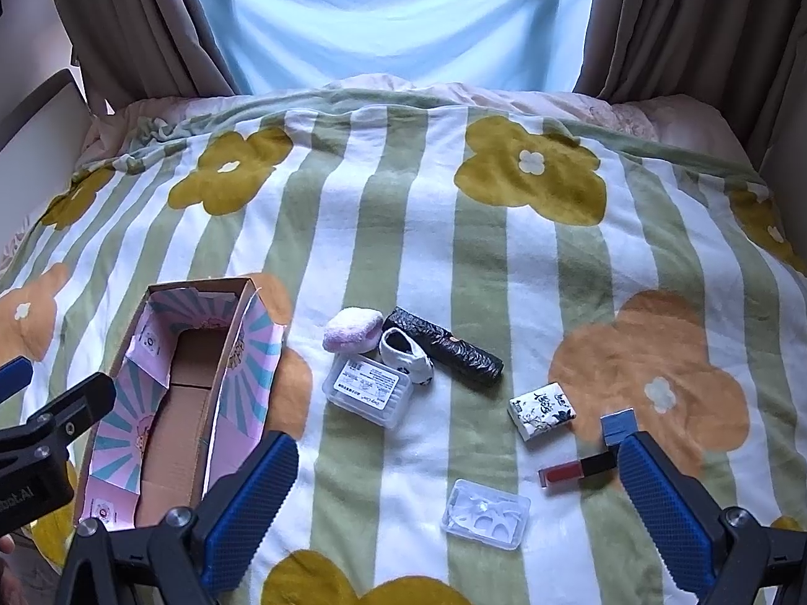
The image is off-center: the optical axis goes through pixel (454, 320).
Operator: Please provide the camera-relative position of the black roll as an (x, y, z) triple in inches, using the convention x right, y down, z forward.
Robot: (-0.3, 0.8, 16.8)
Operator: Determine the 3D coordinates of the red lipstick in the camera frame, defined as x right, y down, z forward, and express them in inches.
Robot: (4.8, 5.8, 14.1)
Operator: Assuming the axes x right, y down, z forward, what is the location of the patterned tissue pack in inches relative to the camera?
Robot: (3.6, 3.4, 15.4)
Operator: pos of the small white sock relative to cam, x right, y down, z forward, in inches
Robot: (-2.1, 1.2, 15.7)
